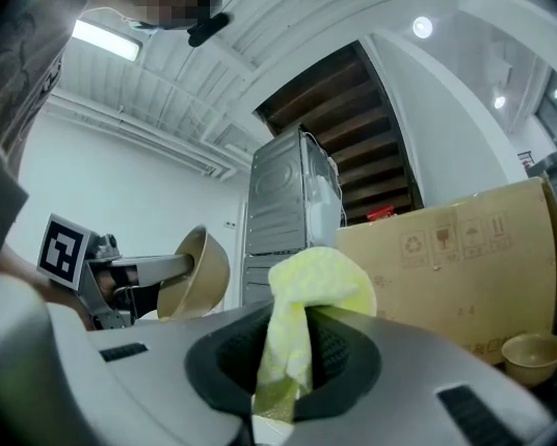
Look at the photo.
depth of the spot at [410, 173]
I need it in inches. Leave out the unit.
55.3
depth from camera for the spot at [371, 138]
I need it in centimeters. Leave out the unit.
139.1
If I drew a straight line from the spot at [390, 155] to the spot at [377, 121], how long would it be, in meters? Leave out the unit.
0.434
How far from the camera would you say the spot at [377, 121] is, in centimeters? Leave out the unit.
119.6
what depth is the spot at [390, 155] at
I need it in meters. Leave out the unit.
1.425
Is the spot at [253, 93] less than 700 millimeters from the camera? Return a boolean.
False
